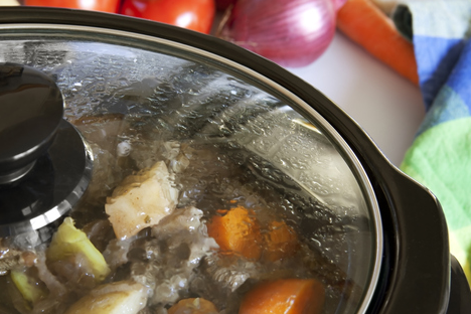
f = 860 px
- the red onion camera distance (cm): 58.7
